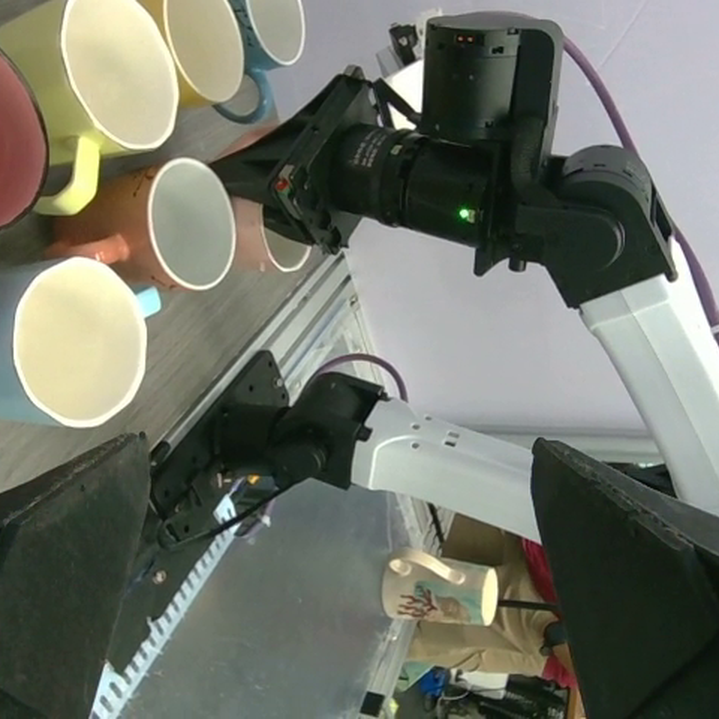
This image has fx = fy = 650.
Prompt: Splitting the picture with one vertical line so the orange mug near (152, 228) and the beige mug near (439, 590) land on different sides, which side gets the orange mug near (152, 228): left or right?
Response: left

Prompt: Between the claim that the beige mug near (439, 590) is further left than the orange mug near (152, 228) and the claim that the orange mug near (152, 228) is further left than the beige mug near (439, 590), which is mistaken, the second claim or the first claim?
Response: the first claim

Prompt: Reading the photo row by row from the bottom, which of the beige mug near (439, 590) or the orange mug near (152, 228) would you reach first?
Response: the beige mug

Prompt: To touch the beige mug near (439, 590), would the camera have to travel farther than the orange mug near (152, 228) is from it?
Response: yes

